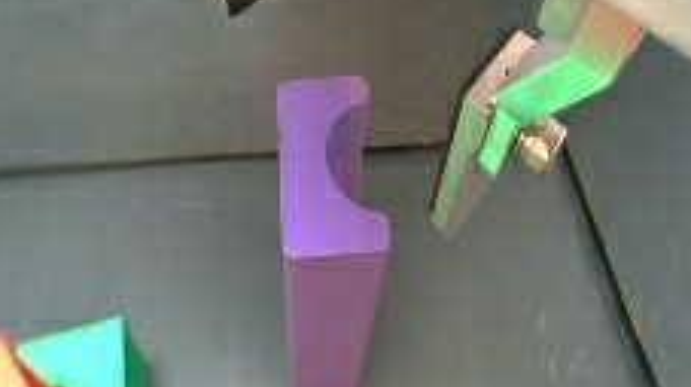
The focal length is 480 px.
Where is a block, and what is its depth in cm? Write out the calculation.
Location: (336, 251)
Opposite edges: (285, 250), (389, 245)
Span in pixels = sqrt((389 - 285)^2 + (250 - 245)^2) = 104 px
True span ≈ 3.4 cm
Distance = focal length * true span / span in pixels = 480 * 3.4 / 104 = 15.7 cm
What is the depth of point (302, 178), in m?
0.17
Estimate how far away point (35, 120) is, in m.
0.33
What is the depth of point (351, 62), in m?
0.34
